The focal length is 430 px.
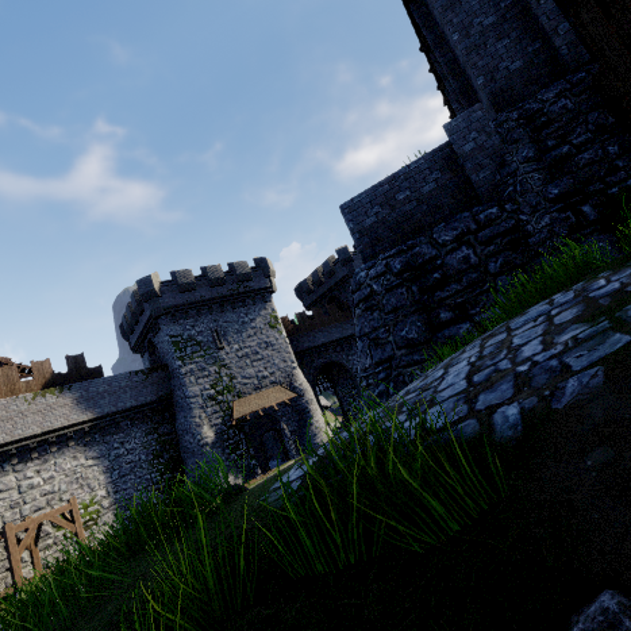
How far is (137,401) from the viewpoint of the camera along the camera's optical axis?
106ft

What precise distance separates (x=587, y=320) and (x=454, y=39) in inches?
443

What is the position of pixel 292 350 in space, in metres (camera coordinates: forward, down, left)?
(41.91, 3.24, 2.14)

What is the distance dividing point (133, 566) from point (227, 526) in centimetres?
117

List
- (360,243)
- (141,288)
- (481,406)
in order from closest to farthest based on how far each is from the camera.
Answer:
1. (481,406)
2. (360,243)
3. (141,288)

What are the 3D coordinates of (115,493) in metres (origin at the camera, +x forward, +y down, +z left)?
(29.77, 11.46, 12.92)

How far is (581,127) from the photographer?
8985mm

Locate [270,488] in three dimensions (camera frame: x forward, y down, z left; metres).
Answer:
(3.53, 1.34, 0.34)

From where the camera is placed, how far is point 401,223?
35.8 ft

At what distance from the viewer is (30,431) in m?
27.5

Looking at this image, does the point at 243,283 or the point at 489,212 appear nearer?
the point at 489,212

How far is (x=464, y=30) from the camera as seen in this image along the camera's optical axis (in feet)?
35.7

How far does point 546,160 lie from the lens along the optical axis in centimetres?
923

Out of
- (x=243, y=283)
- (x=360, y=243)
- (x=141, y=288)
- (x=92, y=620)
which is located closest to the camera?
(x=92, y=620)

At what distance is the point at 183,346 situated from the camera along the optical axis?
1348 inches

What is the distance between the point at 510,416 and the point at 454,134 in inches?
371

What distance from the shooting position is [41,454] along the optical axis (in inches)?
1097

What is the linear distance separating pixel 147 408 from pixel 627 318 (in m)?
34.1

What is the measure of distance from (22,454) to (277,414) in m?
16.7

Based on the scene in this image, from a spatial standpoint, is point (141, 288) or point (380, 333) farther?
point (141, 288)

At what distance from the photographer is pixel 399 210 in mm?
10927

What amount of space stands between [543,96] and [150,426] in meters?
31.9

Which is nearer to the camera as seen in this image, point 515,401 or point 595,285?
point 515,401
